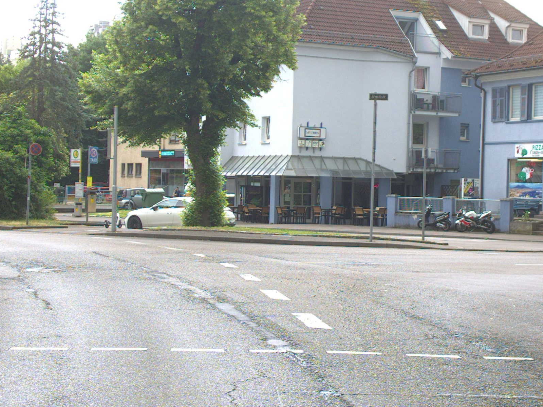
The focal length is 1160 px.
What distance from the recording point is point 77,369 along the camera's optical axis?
30.5ft

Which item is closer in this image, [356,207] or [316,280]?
[316,280]

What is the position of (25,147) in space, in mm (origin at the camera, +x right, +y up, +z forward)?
(-9340, 2103, 44202)

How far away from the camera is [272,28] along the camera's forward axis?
33705 mm

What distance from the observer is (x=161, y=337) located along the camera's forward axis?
1152cm

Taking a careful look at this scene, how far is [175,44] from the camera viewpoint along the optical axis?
131ft

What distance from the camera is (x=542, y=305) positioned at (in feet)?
53.5

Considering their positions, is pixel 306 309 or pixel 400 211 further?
pixel 400 211

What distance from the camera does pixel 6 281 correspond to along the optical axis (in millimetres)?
17704

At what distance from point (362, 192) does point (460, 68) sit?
825cm

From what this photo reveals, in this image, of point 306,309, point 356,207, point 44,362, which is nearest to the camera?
point 44,362

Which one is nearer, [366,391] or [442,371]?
[366,391]

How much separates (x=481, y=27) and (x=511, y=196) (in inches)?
484

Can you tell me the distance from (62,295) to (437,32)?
48629mm

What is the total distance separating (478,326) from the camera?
1339cm

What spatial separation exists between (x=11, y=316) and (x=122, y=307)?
1584 mm

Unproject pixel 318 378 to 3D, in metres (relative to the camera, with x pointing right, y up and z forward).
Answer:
(0.37, -1.37, 9.17)

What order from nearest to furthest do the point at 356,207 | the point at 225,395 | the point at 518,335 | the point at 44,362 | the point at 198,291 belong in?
the point at 225,395 → the point at 44,362 → the point at 518,335 → the point at 198,291 → the point at 356,207

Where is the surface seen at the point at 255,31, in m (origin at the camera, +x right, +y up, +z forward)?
(-0.50, 5.19, 35.33)

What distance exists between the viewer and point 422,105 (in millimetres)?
58233

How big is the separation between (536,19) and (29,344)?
5875 centimetres

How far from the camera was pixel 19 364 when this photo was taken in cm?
950

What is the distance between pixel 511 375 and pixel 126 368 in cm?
320
